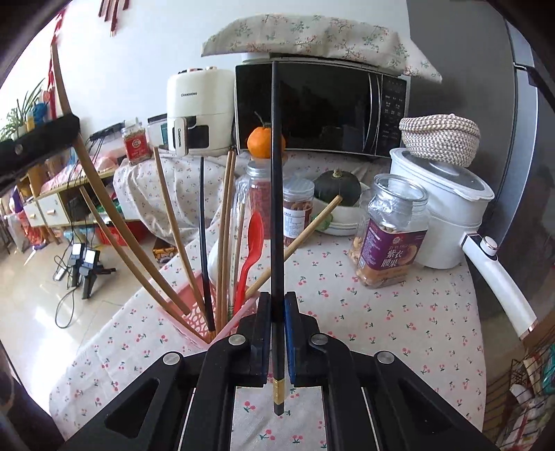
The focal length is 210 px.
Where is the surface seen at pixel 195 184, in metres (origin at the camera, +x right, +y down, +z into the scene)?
(-0.248, -0.177, 0.583)

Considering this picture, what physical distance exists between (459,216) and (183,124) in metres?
0.655

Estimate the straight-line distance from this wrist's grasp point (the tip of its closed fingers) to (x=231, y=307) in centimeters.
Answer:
9.3

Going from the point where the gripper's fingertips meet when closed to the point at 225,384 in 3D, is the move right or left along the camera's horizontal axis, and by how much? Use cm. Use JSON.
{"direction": "left", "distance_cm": 1.8}

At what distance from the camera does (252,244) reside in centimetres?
18.7

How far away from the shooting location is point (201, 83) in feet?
1.476

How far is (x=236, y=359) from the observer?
72 mm

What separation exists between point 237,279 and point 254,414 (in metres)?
0.156

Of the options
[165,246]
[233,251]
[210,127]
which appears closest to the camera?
[233,251]

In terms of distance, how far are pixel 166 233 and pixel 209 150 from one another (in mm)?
316

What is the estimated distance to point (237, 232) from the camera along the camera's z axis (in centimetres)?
19.1

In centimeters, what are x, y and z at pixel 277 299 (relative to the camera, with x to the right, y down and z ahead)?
(-0.1, 3.0, 11.3)

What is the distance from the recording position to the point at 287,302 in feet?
0.360

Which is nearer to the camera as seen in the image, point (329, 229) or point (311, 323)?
point (311, 323)

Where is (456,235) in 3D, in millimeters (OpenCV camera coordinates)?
(299, -15, 269)

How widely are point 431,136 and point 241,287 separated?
0.376 metres

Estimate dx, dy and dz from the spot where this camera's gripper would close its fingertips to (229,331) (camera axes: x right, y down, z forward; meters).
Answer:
(-0.043, 0.037, 0.037)

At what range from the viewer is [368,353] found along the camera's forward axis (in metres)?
0.236

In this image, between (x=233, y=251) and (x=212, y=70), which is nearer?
(x=233, y=251)

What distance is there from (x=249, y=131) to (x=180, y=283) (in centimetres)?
40.3

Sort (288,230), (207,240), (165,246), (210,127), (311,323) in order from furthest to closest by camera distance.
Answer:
(165,246) → (210,127) → (207,240) → (288,230) → (311,323)

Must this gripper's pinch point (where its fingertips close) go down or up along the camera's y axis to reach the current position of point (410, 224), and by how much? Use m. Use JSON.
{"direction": "up", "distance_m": 0.063}

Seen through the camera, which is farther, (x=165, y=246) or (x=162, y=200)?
(x=165, y=246)

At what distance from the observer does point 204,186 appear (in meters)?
0.586

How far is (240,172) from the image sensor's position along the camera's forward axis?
587 mm

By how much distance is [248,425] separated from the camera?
0.168 m

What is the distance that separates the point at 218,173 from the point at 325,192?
325mm
